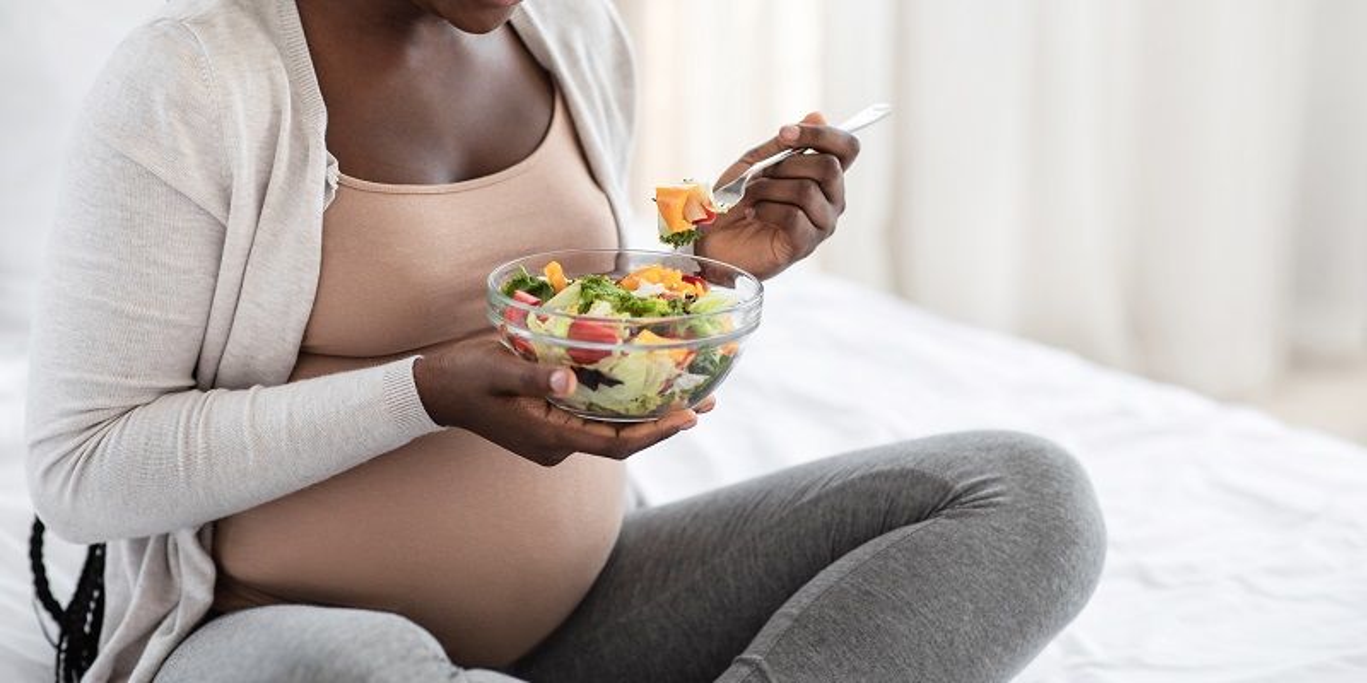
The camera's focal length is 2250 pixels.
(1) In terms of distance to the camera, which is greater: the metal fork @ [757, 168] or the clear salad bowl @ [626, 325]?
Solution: The metal fork.
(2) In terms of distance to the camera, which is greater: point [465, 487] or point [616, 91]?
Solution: Point [616, 91].
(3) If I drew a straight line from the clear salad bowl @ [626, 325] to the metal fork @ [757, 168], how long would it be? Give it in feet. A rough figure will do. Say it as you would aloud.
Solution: One foot.
